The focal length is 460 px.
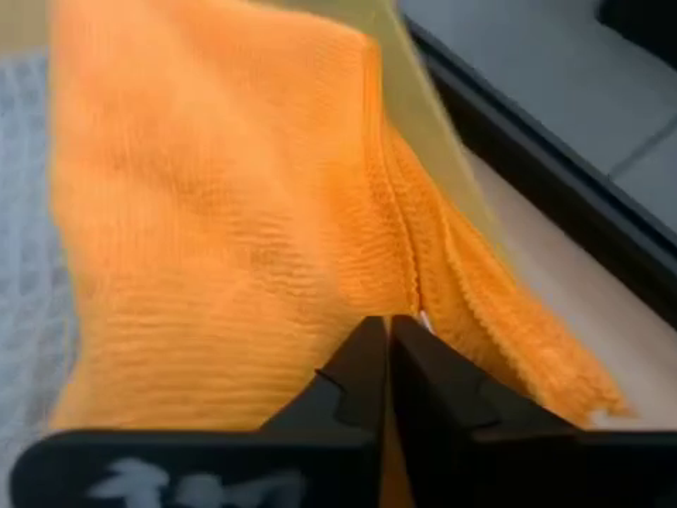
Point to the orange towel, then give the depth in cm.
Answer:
[240, 242], 11.5 cm

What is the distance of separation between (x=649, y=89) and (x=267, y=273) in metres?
2.083

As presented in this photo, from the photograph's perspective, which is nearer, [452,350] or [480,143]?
[452,350]

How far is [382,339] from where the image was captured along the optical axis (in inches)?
3.55

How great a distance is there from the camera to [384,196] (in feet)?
0.422

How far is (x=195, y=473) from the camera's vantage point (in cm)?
3.5

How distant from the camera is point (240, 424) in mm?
95

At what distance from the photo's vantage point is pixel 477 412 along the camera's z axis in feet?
0.202

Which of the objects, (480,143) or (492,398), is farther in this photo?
(480,143)

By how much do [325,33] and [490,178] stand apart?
0.098m

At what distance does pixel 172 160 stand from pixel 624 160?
5.599 ft

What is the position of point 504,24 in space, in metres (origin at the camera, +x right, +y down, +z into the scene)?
(0.639, -0.882, 1.751)

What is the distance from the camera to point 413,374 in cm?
8.0

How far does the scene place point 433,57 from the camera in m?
0.213

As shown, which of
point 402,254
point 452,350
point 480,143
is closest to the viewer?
point 452,350

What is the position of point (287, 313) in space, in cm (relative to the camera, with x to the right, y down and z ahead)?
(-1.2, 1.4, 10.9)

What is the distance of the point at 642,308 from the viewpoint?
0.600 feet

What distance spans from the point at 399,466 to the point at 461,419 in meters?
0.034
